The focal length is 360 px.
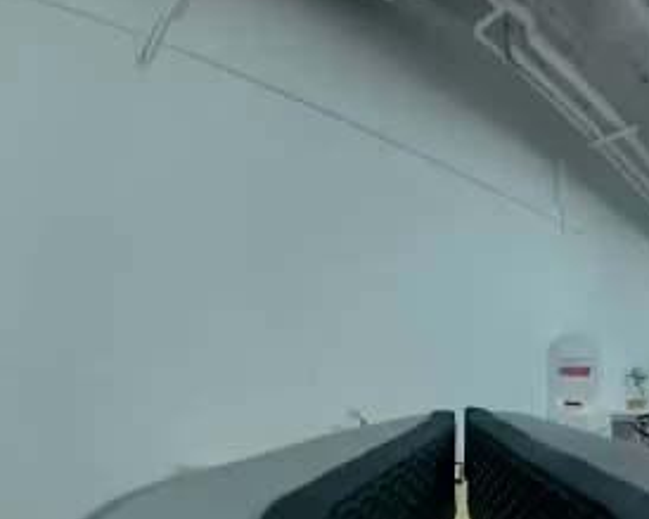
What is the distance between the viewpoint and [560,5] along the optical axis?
1.57m

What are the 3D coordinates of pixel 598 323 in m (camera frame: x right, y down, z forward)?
(2.031, 0.539, 2.171)

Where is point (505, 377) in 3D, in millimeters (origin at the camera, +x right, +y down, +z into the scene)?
(913, 648, 1666)

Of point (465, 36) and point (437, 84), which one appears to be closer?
point (437, 84)

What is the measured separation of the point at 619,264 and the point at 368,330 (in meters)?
2.72

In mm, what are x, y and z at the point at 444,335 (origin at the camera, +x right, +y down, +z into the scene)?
(532, 357, 1562)

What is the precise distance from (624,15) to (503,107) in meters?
1.29

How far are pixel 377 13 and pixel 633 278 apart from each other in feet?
10.78

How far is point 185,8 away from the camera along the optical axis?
131.7cm

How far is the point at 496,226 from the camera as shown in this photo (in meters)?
1.85

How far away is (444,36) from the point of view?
1979 mm

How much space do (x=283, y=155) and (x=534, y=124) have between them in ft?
6.64

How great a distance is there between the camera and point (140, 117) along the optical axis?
1.20 metres

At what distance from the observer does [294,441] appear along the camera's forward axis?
4.002ft

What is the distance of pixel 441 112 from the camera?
1.82 metres

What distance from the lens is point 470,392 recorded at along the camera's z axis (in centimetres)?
156.0

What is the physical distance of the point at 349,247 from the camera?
1.45 m

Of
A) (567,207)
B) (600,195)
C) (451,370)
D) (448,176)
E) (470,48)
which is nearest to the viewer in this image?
(451,370)

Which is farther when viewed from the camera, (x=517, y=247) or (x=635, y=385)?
(x=635, y=385)

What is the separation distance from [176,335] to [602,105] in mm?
2569

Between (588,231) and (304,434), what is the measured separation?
2.58 metres

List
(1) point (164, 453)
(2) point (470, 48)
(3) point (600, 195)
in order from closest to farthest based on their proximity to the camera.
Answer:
(1) point (164, 453), (2) point (470, 48), (3) point (600, 195)

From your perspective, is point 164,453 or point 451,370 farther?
point 451,370
